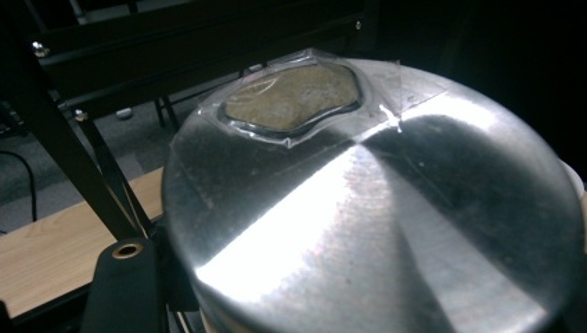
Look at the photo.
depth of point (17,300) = 29.6 cm
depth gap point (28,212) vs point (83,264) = 75.9 cm
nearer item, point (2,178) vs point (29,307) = point (29,307)
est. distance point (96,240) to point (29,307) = 7.9 cm
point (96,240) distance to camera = 34.2 cm
